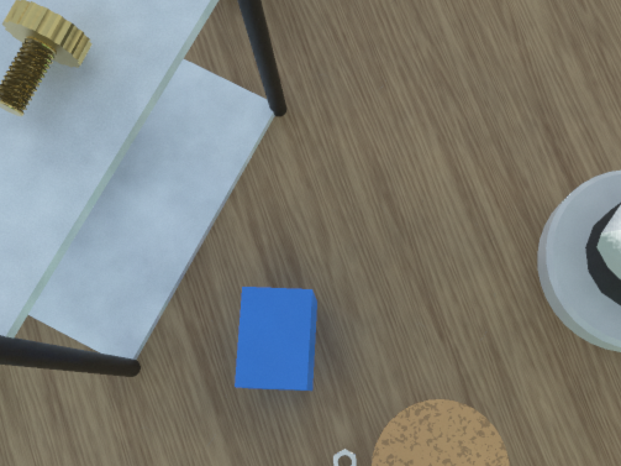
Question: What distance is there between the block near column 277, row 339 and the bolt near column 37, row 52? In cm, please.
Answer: 23.3

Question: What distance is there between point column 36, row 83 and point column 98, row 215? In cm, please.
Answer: 23.0

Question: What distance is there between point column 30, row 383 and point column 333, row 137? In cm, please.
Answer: 29.4

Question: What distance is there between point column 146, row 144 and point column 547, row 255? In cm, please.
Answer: 31.9

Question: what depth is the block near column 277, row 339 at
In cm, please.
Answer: 50.7

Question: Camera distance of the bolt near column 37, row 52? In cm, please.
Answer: 36.9

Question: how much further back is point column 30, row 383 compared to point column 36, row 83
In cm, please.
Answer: 20.5

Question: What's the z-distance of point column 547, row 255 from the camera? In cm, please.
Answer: 54.3

